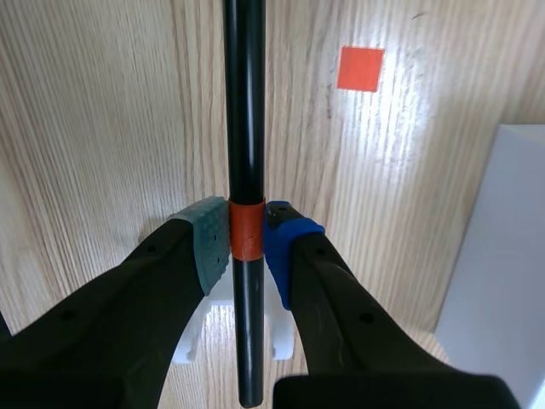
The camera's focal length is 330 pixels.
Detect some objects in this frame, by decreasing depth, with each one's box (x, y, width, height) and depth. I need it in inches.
- white box: [436, 125, 109, 282], 6.8 in
- orange square sticker: [337, 47, 47, 45], 6.1 in
- white plastic holder: [172, 256, 122, 108], 6.1 in

